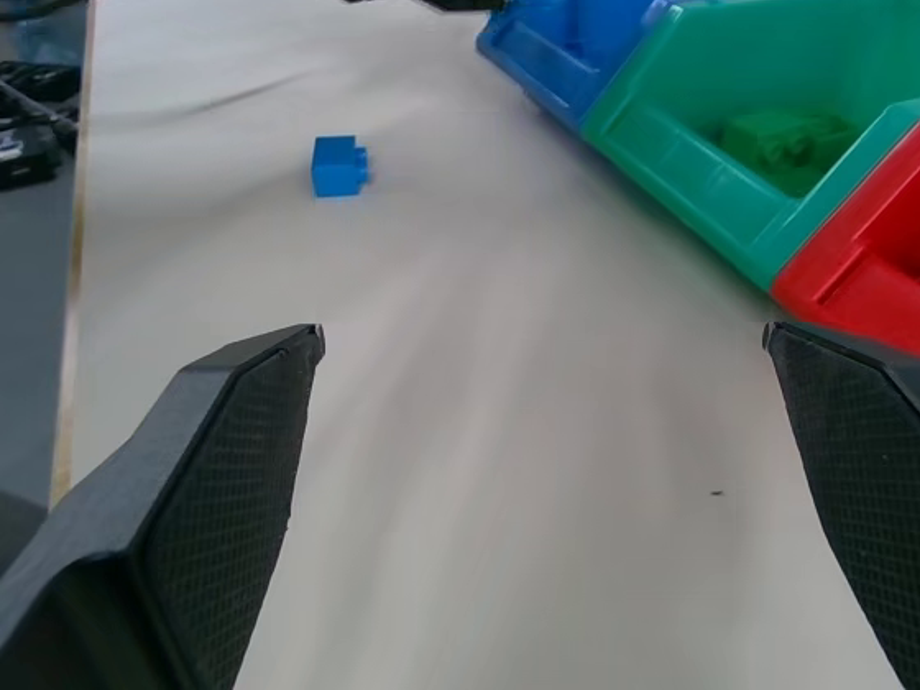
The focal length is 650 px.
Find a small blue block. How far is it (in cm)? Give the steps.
Position in the image: (340, 163)
Opposite edges: (312, 167), (367, 167)
Span in pixels = 367 - 312 = 55 px
Physical span ~ 2.4 cm
Distance from the camera = focal length * physical span / span in pixels = 650 * 2.4 / 55 = 28.4 cm
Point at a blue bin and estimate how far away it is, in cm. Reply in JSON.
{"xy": [585, 4], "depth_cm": 36.9}
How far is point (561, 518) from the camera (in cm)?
16.9
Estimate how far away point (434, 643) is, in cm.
14.3
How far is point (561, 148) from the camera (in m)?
0.327
